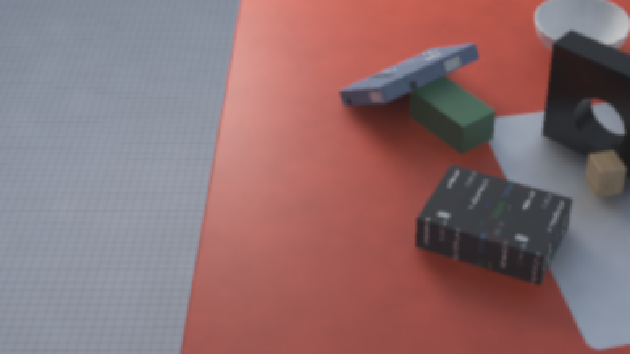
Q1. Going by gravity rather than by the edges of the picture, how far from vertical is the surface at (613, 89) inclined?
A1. 0 degrees.

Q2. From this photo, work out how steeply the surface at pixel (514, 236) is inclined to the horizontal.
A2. 1 degree.

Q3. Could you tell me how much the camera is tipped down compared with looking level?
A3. 40 degrees.

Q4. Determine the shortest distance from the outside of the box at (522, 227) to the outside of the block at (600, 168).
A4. 4.8 centimetres.

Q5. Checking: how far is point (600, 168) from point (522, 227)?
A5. 11.0 centimetres.

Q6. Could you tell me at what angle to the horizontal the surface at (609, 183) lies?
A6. 90 degrees.

